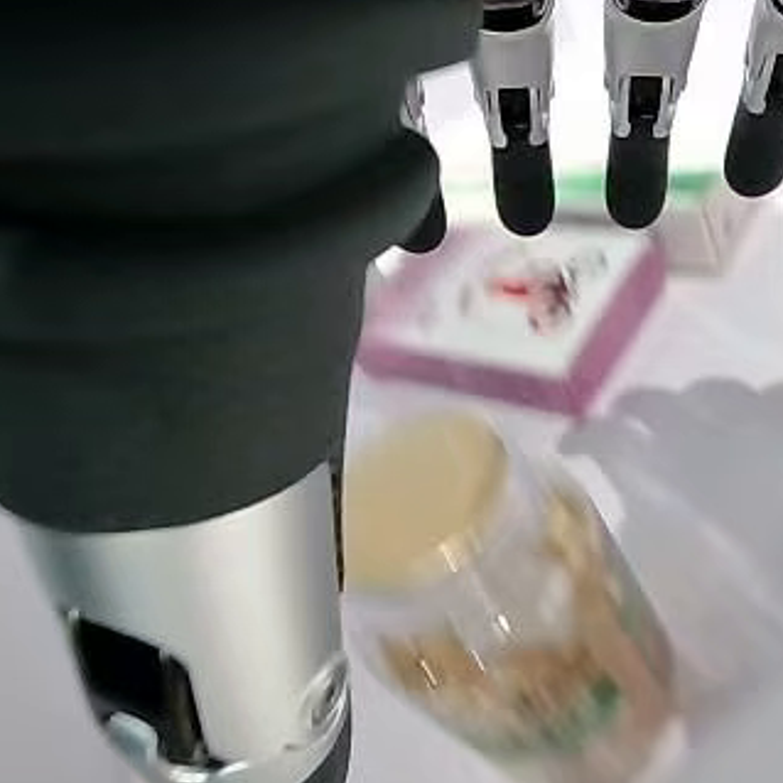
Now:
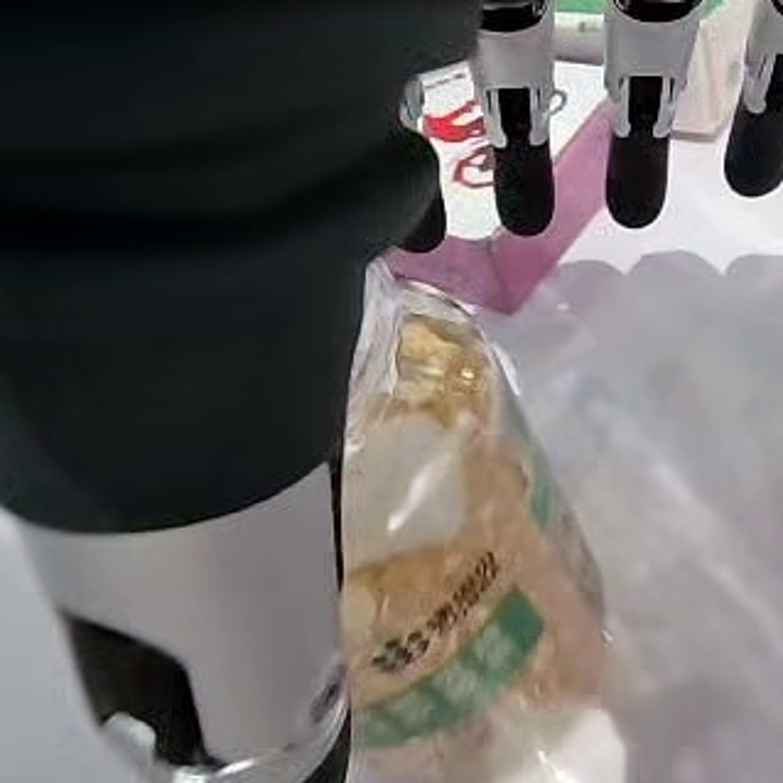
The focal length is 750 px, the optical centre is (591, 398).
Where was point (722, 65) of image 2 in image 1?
[736, 221]
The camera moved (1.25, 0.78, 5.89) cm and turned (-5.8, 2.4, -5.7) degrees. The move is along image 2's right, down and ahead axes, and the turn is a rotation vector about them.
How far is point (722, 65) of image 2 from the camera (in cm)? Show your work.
Match in image 1: (736, 221)
Lens distortion: small
Without the rotation = (736, 221) rotated by (5.8, -2.4, 5.7) degrees = (728, 155)
Shift in y = 155 - 65 = 90 px
Pixels from centre = 155 - 398 = -243 px
Depth = (focal length * move down - pixels from centre * move ahead) / shift = (750 * 0.78 - (-243) * 5.89) / 90 = (585 - (-1431.27)) / 90 = 2016.27 / 90 = 22.4 cm
